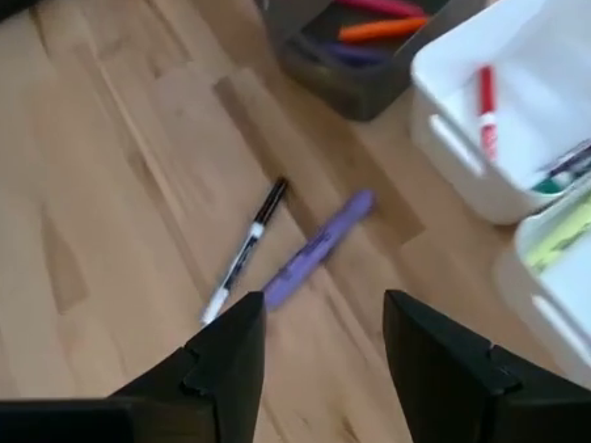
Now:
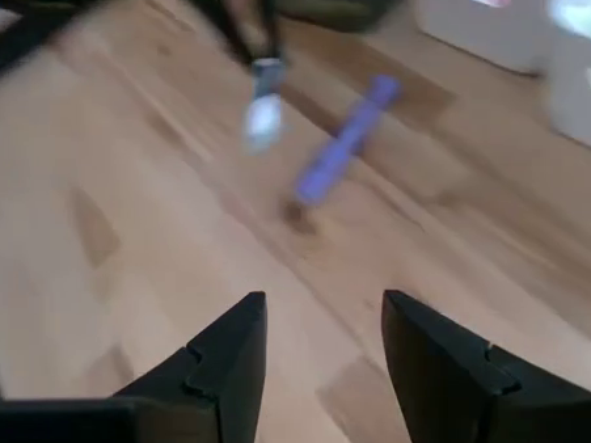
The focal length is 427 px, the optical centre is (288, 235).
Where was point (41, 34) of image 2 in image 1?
[19, 0]
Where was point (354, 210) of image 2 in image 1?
[309, 321]
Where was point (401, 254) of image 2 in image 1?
[339, 377]
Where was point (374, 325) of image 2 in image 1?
[303, 437]
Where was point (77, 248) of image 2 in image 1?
[44, 284]
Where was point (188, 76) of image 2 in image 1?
[176, 112]
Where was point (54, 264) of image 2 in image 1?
[19, 295]
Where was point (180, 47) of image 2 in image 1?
[172, 71]
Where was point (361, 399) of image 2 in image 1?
out of view
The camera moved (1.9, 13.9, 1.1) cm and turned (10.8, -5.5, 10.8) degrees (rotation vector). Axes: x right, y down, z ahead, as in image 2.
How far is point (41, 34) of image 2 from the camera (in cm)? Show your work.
Match in image 1: (19, 0)
Lens distortion: small
Corrected for the turn = (19, 0) rotated by (-10.8, 5.5, -10.8) degrees = (62, 148)
Disparity in y = 148 − 34 = 114 px
Pixels from centre = 148 − 235 = -87 px
Depth = (focal length × move down − pixels from centre × move ahead) ÷ disparity = (427 × 13.9 − (-87) × 1.1) ÷ 114 = (5935.3 − (-95.7)) ÷ 114 = 6031 ÷ 114 = 52.9 cm
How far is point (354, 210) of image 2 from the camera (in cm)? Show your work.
Match in image 1: (309, 321)
Lens distortion: small
Corrected for the turn = (309, 321) rotated by (-10.8, 5.5, -10.8) degrees = (378, 400)
Disparity in y = 400 − 210 = 190 px
Pixels from centre = 400 − 235 = 165 px
Depth = (focal length × move down − pixels from centre × move ahead) ÷ disparity = (427 × 13.9 − 165 × 1.1) ÷ 190 = (5935.3 − 181.5) ÷ 190 = 5753.8 ÷ 190 = 30.3 cm
